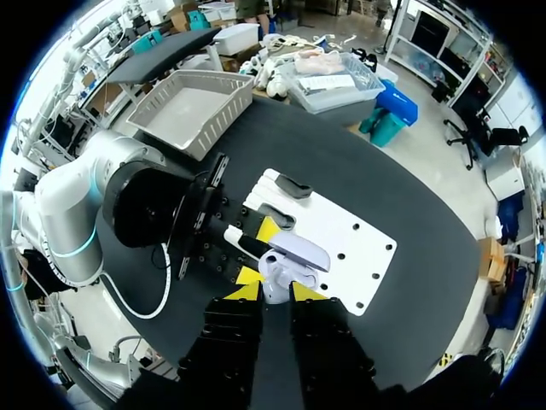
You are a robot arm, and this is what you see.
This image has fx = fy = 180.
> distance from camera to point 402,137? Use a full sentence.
Measured from the camera, point 402,137 is 122.4 centimeters away.
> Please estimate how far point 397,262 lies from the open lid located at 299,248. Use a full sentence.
The actual distance between point 397,262 and the open lid located at 299,248 is close to 29.5 centimeters.
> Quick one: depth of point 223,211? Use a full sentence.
From the viewpoint of this photo, point 223,211 is 15.3 centimeters away.
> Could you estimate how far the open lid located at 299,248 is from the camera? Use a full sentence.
The camera depth at the open lid located at 299,248 is 11.8 centimeters.
